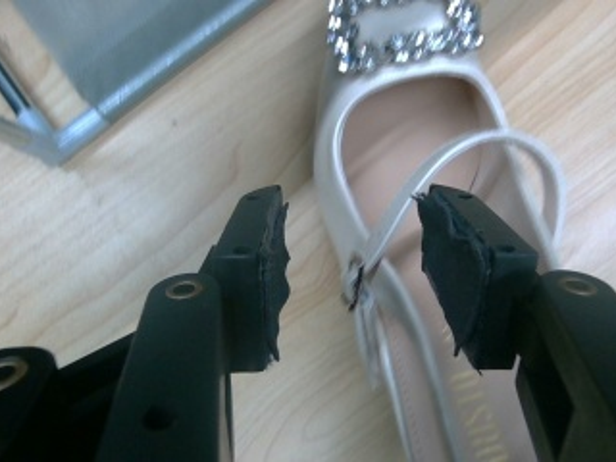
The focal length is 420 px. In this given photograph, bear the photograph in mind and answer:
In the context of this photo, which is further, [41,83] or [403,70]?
[41,83]

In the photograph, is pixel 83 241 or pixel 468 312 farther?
pixel 83 241

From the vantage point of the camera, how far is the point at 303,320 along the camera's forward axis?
0.640 ft

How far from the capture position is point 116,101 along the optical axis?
202mm

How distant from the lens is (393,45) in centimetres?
15.4

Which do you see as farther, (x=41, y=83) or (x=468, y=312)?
(x=41, y=83)

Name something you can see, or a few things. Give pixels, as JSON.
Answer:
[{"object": "thin ankle strap", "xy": [432, 166]}]

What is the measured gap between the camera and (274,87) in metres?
0.203

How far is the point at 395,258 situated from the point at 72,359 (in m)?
0.161

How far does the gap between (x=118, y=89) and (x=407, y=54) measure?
13.7 centimetres

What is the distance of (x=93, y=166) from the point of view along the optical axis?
8.21 inches

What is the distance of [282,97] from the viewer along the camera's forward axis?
0.202 metres

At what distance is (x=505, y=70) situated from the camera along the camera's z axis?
194 millimetres

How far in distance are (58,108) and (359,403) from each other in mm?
203

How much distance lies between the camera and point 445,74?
153mm

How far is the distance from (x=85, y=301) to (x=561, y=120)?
24.2 centimetres

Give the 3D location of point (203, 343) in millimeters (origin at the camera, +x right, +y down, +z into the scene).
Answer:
(-16, 17, 64)

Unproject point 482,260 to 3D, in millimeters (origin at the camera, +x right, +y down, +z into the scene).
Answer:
(34, 6, 80)
